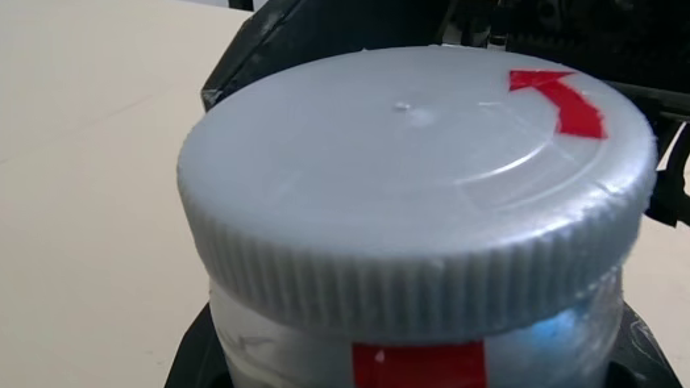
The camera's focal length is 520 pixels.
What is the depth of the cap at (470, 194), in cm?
6.1
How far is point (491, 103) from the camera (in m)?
0.073
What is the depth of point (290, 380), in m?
0.065
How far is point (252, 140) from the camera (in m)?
0.069
